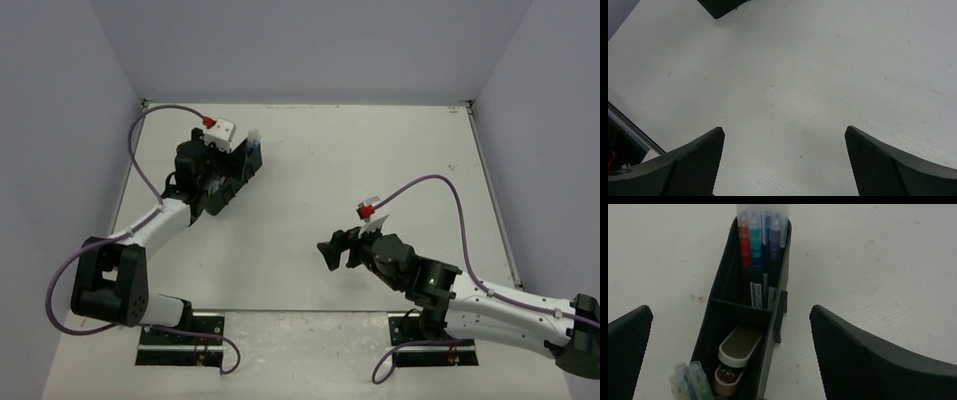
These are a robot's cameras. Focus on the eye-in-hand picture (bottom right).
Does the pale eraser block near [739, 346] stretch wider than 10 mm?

yes

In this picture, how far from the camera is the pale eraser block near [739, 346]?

approx. 220 mm

